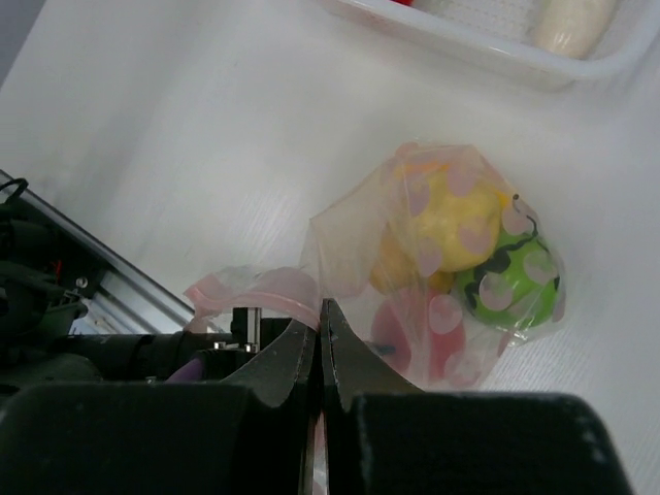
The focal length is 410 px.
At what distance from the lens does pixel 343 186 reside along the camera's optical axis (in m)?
0.43

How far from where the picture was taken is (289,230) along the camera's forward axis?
43.9cm

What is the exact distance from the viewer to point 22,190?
20.45 inches

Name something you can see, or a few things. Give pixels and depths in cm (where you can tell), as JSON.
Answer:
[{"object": "fake food", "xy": [455, 222], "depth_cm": 33.5}, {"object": "zip-top bag", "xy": [356, 242]}]

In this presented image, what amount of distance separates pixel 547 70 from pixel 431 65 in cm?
14.7

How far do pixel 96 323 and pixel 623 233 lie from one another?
576 mm

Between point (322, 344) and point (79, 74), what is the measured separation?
0.63 metres

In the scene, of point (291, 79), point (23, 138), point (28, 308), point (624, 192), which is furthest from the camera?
point (23, 138)

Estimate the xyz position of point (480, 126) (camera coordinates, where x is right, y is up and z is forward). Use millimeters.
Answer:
(147, 122, 394)

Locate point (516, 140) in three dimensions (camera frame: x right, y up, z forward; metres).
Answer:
(0.178, 0.105, 0.383)

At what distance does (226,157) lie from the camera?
0.47m

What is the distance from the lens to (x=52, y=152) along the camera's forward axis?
1.806 feet

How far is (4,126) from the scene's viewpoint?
1.912 ft

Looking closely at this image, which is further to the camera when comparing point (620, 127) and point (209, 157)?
point (209, 157)

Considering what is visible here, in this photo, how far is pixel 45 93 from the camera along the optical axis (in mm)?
566

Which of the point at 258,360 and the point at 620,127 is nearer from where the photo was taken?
the point at 258,360

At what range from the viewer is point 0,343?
0.631 ft

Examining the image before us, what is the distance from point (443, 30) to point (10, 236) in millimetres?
497
